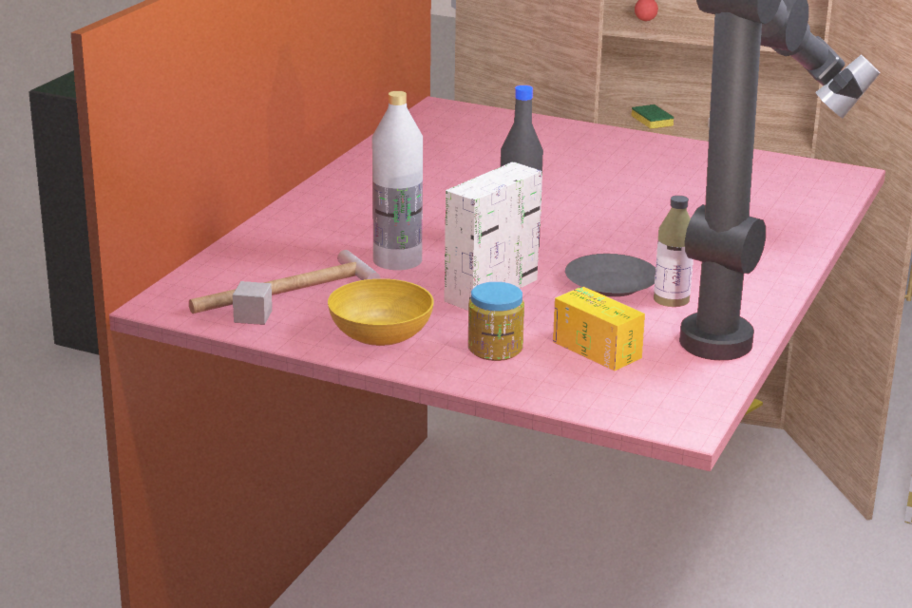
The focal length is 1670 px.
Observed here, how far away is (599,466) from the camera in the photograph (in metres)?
4.085

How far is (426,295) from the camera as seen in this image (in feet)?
8.959

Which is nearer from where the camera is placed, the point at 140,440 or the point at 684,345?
the point at 684,345

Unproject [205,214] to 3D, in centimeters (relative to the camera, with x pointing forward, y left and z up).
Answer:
(299.6, 44.9, 16.1)

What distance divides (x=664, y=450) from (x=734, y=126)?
49.5 centimetres

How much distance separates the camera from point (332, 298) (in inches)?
106.90

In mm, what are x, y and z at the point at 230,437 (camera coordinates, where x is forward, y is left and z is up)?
(3244, 438, -259)

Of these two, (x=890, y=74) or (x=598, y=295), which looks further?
(x=890, y=74)

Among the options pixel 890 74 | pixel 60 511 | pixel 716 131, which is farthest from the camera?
pixel 60 511

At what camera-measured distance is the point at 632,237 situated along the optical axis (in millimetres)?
3091

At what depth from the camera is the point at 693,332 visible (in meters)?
2.669

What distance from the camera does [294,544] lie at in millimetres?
3608

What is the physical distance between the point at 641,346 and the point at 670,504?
1.368m

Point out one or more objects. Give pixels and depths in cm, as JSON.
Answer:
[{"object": "box", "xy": [598, 328], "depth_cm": 261.6}]

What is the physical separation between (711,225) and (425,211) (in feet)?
2.477

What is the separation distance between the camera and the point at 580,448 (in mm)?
4161

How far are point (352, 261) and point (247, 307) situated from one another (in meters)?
0.257

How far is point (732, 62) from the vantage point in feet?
8.023
